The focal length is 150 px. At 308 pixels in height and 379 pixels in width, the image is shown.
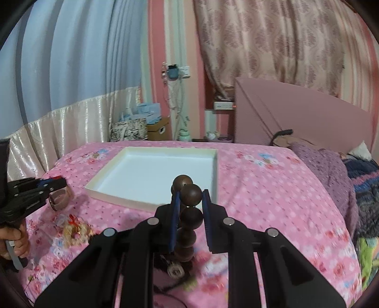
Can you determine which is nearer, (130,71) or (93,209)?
(93,209)

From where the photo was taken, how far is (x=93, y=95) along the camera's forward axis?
61.3 centimetres

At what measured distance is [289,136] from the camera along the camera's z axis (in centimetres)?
91.1

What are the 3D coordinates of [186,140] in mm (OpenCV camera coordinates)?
(-25, -119, 1183)

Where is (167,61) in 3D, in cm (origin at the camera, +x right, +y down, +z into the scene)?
(-18.1, -75.0, 97.9)

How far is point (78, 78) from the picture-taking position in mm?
508

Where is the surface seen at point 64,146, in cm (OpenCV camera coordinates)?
(-63.7, -4.6, 53.6)

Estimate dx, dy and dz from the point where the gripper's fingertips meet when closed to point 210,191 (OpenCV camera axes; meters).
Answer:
(0.046, 0.049, 0.205)

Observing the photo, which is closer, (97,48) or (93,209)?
(93,209)

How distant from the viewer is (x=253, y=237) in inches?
2.48

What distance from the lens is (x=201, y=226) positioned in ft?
0.824

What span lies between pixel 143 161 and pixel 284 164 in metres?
0.467

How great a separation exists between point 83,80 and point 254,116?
1.114m

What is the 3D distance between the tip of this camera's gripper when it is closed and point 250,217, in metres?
0.194

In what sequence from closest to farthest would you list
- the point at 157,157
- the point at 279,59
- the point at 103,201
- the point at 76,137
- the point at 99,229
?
the point at 99,229 < the point at 103,201 < the point at 157,157 < the point at 76,137 < the point at 279,59

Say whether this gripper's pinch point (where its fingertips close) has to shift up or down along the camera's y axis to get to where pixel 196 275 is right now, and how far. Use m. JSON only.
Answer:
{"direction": "down", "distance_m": 0.144}

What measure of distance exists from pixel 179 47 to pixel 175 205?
1.200 metres

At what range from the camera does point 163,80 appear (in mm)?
1069

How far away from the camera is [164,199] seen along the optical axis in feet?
1.048

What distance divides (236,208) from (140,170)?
29.3 cm

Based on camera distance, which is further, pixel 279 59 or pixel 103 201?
pixel 279 59

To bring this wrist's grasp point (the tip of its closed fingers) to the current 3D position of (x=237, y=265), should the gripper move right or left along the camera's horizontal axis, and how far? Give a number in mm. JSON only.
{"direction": "right", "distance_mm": 19}

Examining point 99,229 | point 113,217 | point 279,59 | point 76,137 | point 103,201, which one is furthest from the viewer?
point 279,59

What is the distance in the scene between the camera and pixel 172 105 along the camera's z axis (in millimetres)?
1158

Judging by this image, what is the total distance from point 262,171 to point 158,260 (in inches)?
13.44

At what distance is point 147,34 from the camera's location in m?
0.869

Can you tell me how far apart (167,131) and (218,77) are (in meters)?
0.599
